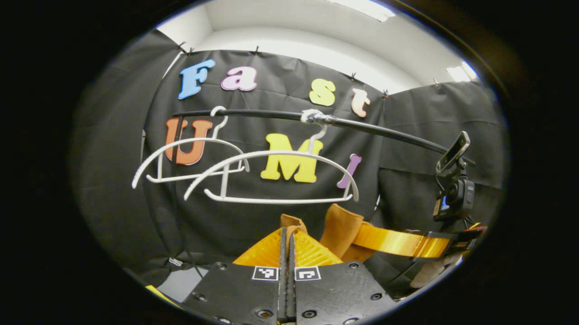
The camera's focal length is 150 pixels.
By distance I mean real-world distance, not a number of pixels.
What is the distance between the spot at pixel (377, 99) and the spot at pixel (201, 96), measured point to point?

126.8 centimeters

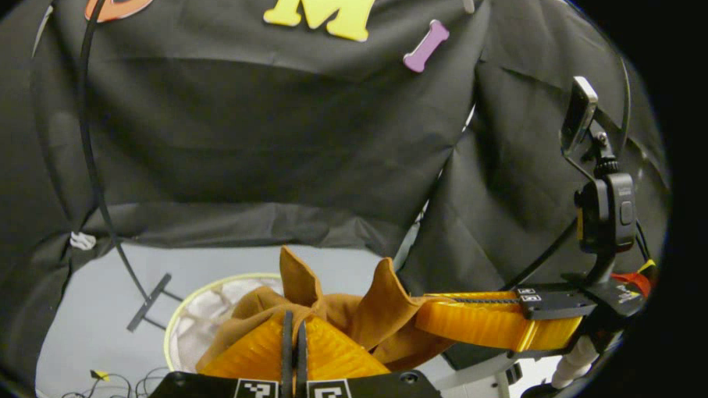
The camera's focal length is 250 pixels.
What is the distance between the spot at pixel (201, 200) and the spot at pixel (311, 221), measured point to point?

46.3 centimeters

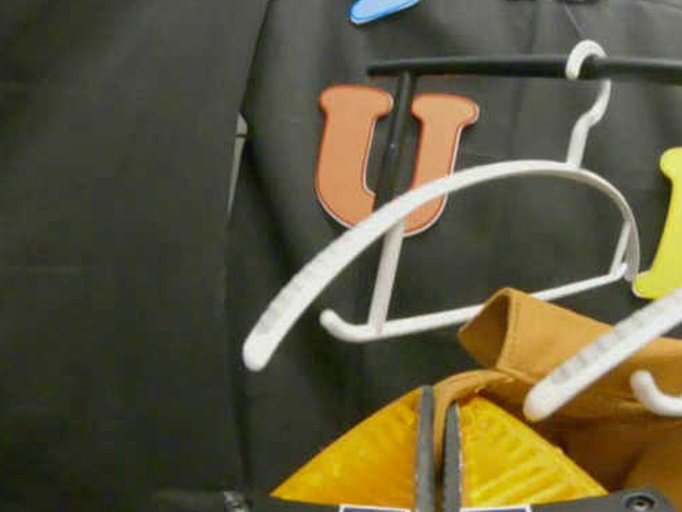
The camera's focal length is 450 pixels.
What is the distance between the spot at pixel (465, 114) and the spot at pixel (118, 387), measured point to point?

88.8 centimeters

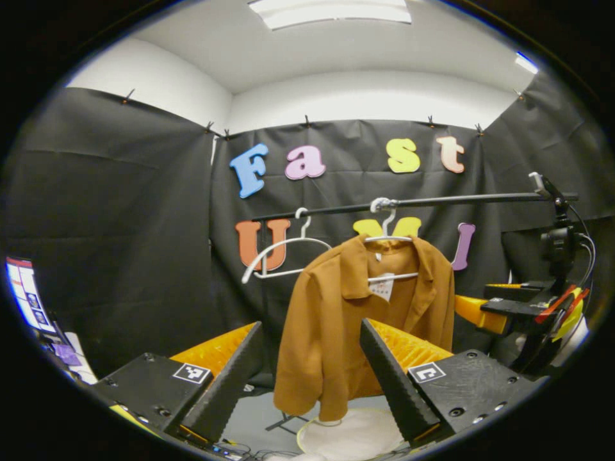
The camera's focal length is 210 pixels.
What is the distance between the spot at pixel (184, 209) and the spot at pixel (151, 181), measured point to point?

25.2 centimeters

